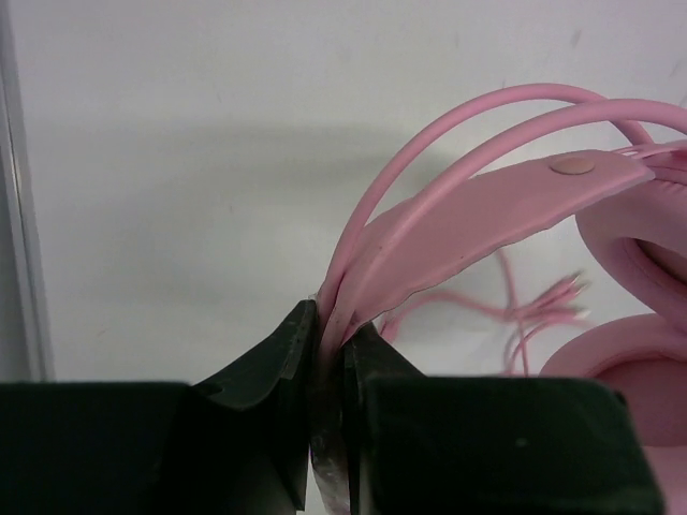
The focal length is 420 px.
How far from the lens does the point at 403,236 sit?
0.389ft

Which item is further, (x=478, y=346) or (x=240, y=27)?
(x=478, y=346)

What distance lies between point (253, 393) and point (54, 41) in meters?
0.42

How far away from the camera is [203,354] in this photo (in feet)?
1.33

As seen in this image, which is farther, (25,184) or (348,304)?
(25,184)

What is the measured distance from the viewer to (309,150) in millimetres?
371

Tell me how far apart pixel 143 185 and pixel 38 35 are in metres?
0.15

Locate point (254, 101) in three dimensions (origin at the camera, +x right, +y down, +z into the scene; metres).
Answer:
(-0.076, -0.137, 0.364)

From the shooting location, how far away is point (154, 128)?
0.37m

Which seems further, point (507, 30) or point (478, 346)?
point (478, 346)

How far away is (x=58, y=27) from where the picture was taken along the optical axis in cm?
35.6

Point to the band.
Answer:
[331,318]

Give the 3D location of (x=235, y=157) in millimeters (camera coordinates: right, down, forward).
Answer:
(-95, -91, 373)

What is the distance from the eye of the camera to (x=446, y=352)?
15.78 inches

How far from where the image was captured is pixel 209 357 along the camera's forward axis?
0.41 meters

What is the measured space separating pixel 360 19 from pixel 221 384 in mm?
357

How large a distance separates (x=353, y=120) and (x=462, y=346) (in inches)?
9.12

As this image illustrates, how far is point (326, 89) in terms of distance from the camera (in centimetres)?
36.2
